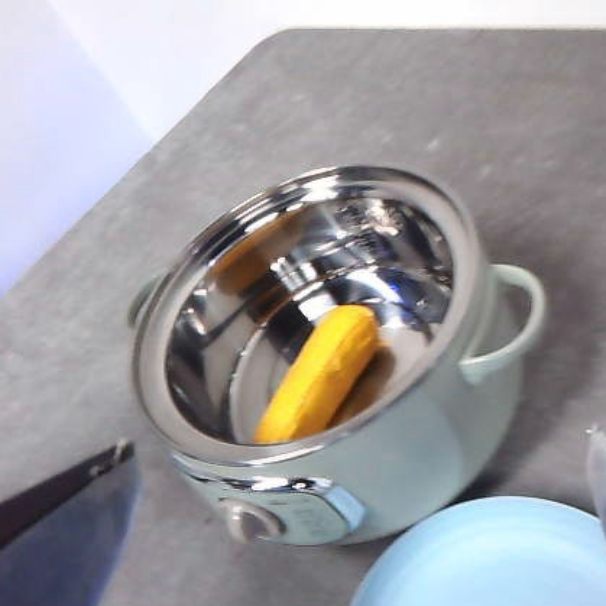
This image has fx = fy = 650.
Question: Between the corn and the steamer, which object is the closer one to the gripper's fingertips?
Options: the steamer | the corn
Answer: the steamer

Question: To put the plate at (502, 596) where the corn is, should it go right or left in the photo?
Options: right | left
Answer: left

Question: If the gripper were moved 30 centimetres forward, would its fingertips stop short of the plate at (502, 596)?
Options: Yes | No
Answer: No

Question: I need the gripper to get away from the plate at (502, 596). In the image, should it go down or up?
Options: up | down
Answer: up

